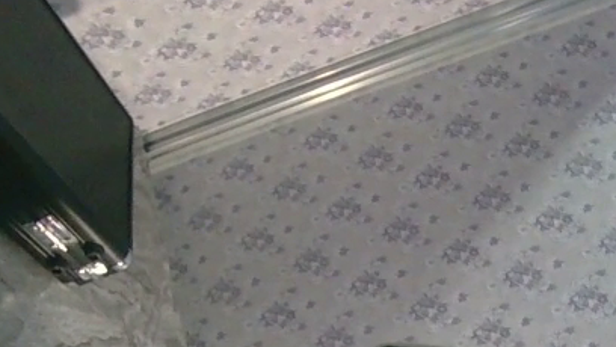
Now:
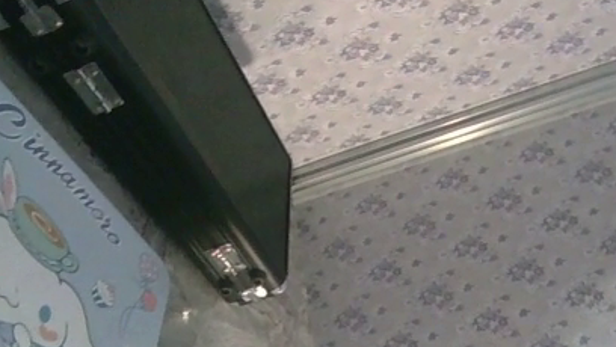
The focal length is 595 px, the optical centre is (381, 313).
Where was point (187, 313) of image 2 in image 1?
[9, 298]
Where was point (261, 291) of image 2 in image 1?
[101, 268]
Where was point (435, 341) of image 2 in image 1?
[313, 309]
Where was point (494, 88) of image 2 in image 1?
[357, 40]
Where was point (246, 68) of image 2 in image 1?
[72, 18]
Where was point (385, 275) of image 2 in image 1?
[257, 244]
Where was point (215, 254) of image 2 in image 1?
[36, 228]
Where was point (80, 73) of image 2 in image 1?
out of view
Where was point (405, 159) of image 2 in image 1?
[270, 119]
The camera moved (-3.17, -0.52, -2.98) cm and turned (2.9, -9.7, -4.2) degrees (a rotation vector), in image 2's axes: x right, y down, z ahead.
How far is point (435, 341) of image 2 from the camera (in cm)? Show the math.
Match in image 1: (313, 309)
Lens distortion: small
Without the rotation = (313, 309) rotated by (-2.9, 9.7, 4.2) degrees = (413, 338)
Parallax in x = 413 - 435 = -22 px
Pixels from centre = 413 - 381 = 32 px
Depth = (focal length × move right - pixels from centre × move ahead) / parallax = (595 × (-3.17) - 32 × (-2.98)) / (-22) = (-1886.15 - (-95.36)) / (-22) = -1790.79 / (-22) = 81.4 cm
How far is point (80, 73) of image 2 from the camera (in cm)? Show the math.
Match in image 1: out of view, so can't triangulate
Depth by eye ≈ 37.3 cm
